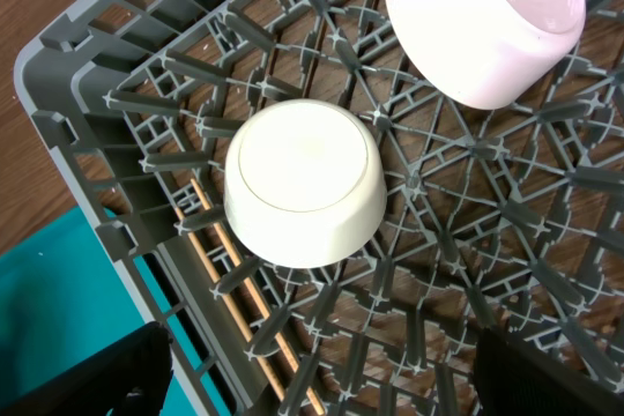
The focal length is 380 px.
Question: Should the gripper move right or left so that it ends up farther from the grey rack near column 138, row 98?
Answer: right

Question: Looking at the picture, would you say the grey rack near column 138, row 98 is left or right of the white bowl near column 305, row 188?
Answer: left

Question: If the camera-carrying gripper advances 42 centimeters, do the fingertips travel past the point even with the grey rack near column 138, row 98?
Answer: yes

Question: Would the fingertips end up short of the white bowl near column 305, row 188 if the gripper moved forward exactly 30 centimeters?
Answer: no

